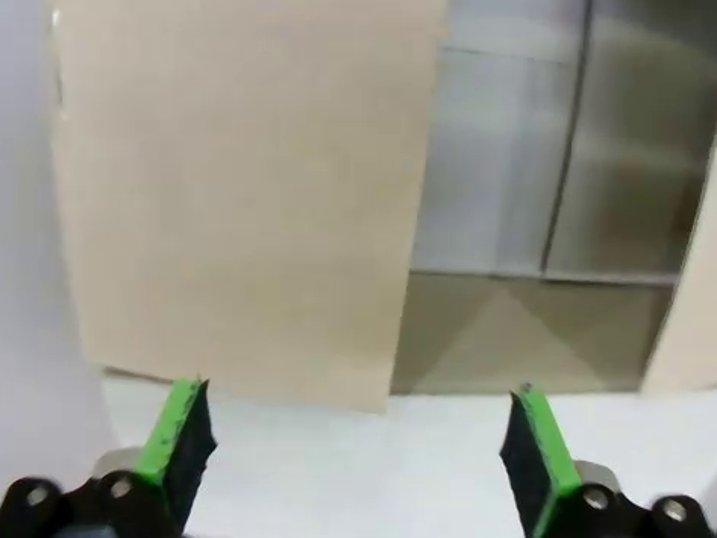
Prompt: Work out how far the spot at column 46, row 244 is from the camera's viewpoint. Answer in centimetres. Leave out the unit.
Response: 29.3

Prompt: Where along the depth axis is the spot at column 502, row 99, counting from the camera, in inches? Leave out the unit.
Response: 10.6

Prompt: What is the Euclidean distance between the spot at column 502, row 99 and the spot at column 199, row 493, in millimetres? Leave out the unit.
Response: 252

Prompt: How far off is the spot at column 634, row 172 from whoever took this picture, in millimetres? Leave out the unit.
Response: 289

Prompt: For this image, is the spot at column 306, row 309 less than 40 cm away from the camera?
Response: Yes

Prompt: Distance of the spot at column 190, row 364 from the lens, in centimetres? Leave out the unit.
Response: 19.9

